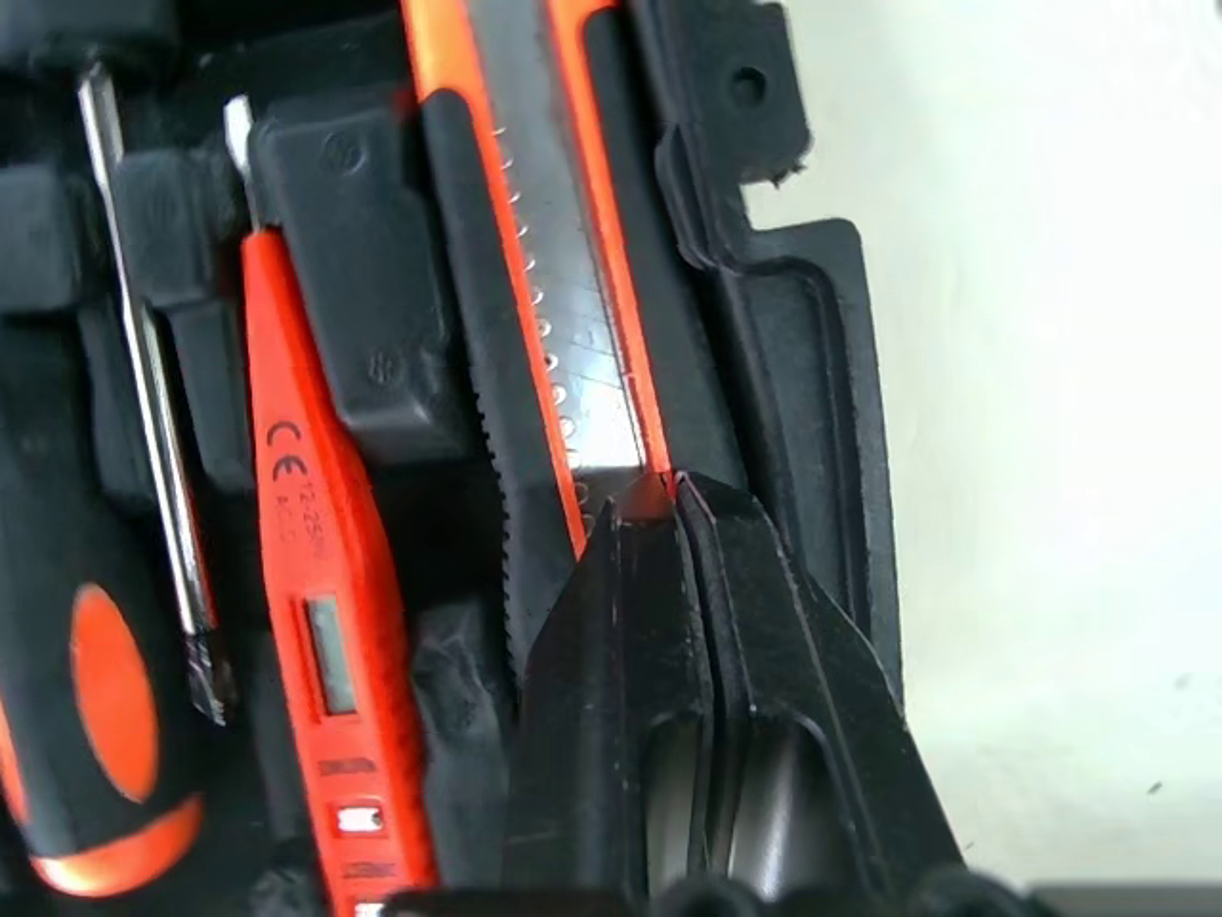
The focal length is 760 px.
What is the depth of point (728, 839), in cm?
6.4
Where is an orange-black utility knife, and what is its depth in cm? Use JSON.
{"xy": [554, 325], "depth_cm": 9.8}
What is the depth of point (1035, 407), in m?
0.110
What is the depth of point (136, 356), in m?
0.100
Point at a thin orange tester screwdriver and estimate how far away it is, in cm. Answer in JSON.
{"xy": [316, 612], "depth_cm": 9.6}
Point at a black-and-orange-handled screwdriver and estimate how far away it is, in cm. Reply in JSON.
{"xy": [86, 763], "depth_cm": 9.6}
